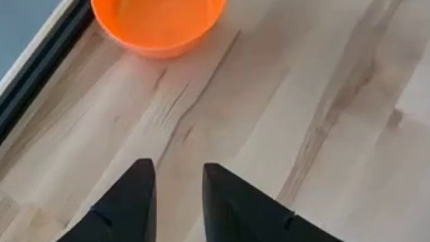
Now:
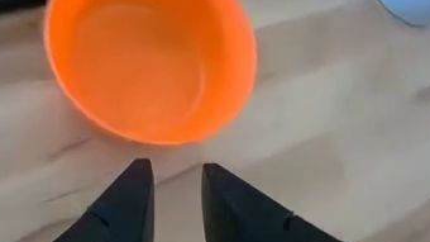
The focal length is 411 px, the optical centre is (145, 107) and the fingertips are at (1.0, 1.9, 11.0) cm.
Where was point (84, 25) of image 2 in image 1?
[121, 11]
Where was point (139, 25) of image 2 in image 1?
out of view
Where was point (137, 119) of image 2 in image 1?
[184, 35]
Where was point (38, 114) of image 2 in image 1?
[132, 73]
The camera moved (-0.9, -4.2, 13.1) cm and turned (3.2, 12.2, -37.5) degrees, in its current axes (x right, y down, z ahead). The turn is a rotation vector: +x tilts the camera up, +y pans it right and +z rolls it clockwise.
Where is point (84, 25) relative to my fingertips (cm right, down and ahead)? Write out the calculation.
In image 1: (121, 11)
Lens distortion: small, but the parallax is too slight for a reliable depth
Depth ~ 25.8 cm
Right of the camera = (x - centre x) * depth / focal length = (84 - 145) * 25.8 / 411 = -3.8 cm
Down from the camera = (y - centre y) * depth / focal length = (25 - 107) * 25.8 / 411 = -5.1 cm
From the fingertips = (right, down, depth) - fingertips = (-3.8, -5.1, 25.8) - (1.0, 1.9, 11.0) = (-4.8, -7.0, 14.8) cm
Would the fingertips close on that exact spot? no
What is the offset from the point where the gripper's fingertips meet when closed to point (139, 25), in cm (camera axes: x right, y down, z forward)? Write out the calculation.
In image 1: out of view, so can't triangulate
Depth ~ 26.8 cm
Right of the camera = (x - centre x) * depth / focal length = (139 - 145) * 26.8 / 411 = -0.4 cm
Down from the camera = (y - centre y) * depth / focal length = (25 - 107) * 26.8 / 411 = -5.3 cm
From the fingertips = (right, down, depth) - fingertips = (-0.4, -5.3, 26.8) - (1.0, 1.9, 11.0) = (-1.4, -7.2, 15.8) cm
Would the fingertips close on that exact spot? no
